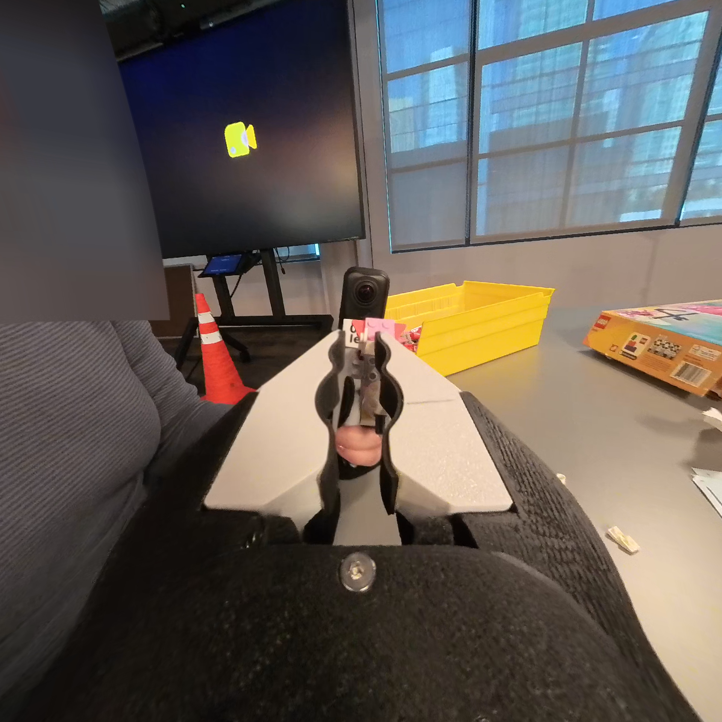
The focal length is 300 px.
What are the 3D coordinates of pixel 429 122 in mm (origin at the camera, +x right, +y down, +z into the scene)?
(577, -2020, 2561)

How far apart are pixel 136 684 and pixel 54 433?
0.271 metres

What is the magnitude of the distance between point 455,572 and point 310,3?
1939mm

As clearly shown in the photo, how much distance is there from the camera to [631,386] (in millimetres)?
400

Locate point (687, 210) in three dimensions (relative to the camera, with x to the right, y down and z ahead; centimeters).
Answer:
(253.5, -116.9, 235.1)

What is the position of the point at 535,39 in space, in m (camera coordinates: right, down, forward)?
(1.283, -2.365, 2.229)

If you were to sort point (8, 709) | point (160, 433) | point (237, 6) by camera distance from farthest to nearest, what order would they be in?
1. point (237, 6)
2. point (160, 433)
3. point (8, 709)

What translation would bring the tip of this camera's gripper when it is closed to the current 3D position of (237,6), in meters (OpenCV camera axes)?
(-0.526, -1.489, 1.132)

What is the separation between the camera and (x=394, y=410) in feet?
0.340

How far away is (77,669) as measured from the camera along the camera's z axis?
4.3 centimetres

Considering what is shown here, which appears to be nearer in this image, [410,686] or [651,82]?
[410,686]

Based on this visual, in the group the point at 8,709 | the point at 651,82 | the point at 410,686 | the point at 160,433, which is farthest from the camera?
the point at 651,82

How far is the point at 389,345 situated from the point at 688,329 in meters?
0.489

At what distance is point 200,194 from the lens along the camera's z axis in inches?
66.31

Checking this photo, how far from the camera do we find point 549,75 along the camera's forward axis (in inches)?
89.84

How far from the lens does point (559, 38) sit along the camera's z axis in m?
2.199

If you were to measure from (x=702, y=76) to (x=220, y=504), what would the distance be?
371.8 cm

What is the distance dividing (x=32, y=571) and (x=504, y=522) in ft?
0.996

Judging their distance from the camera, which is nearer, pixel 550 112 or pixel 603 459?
pixel 603 459

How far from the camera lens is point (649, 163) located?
7.605 feet

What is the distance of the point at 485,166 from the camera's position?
2.579 meters

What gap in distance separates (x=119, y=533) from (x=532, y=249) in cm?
311.8

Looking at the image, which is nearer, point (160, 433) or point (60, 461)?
point (60, 461)

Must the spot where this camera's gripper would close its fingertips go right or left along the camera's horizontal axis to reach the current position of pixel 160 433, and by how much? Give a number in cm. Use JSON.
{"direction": "left", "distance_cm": 22.6}

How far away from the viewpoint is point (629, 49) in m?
2.134

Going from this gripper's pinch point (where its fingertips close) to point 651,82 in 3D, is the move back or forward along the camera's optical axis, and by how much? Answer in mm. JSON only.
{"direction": "forward", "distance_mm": 2011}

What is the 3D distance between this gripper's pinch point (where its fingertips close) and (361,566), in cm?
11.2
